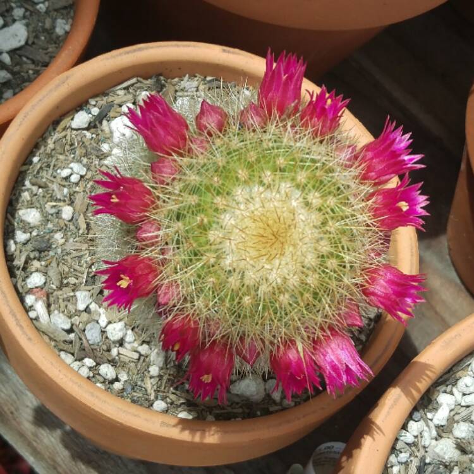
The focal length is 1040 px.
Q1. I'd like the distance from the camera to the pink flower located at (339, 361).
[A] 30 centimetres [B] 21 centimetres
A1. A

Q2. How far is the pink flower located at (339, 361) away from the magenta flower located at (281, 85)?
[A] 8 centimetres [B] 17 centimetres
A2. A

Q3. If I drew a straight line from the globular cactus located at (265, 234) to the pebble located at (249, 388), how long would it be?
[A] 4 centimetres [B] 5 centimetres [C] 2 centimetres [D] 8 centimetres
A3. D

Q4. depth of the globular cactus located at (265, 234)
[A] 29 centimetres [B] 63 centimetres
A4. A

